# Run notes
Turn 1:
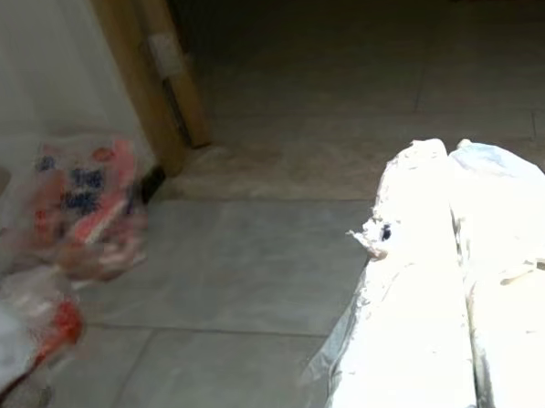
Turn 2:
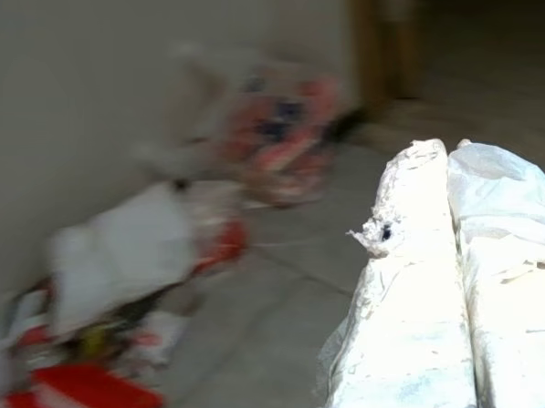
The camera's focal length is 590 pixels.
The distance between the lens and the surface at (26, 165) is 103.3 cm.
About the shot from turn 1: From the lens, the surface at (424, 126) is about 144.2 cm away.
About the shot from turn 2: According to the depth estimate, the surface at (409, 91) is 139.8 cm from the camera.
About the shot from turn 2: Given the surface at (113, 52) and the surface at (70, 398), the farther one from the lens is the surface at (113, 52).
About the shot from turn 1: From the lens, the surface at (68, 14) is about 119.8 cm away.
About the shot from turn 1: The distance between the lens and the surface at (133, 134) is 139.4 cm.
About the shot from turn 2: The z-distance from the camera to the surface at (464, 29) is 166.4 cm.
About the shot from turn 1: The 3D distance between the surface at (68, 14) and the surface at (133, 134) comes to 29.1 cm.
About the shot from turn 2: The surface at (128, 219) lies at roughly 103.9 cm from the camera.
